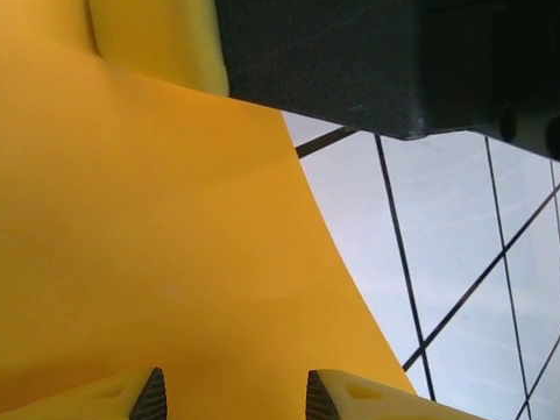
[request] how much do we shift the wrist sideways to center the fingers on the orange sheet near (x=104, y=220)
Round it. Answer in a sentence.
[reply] To line the gripper up with the orange sheet near (x=104, y=220), it needs to move 3 centimetres left.
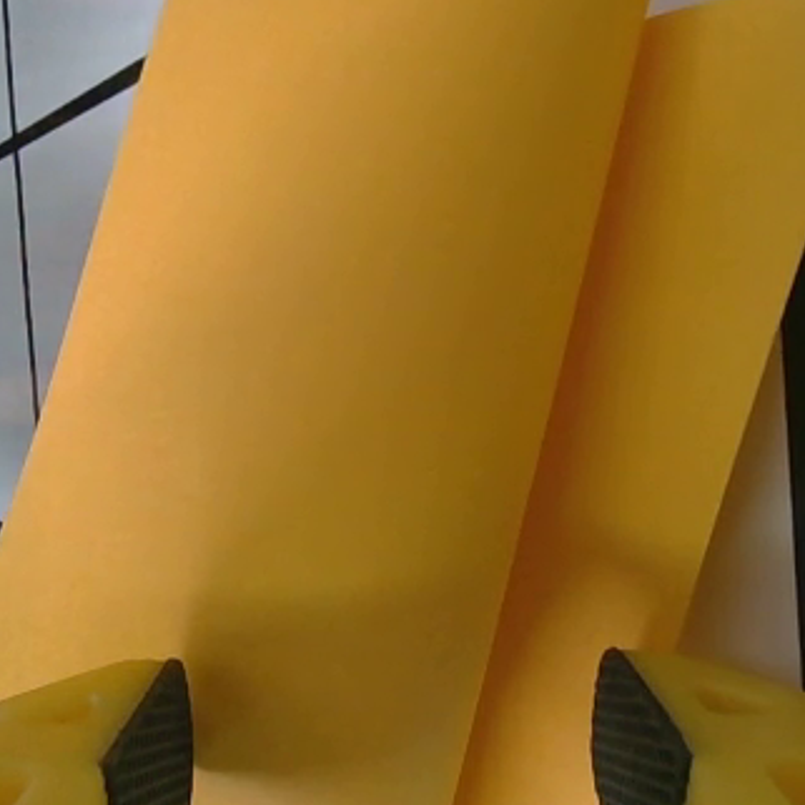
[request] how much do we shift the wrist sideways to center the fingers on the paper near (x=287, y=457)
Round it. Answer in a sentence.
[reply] To line the gripper up with the paper near (x=287, y=457), it needs to move 1 centimetre left.
